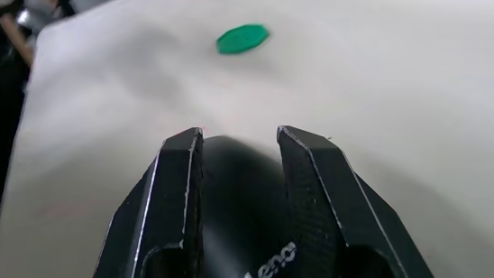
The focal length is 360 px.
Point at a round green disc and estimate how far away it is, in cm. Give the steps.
Location: (242, 38)
Edges: (217, 47), (267, 30)
Span in pixels = √((267 − 217)² + (47 − 30)²) = 53 px
Real span ≈ 5.1 cm
Depth = focal length × real span ÷ span in pixels = 360 × 5.1 ÷ 53 = 34.6 cm
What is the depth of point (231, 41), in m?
0.359
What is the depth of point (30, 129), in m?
0.352
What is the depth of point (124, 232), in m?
0.062
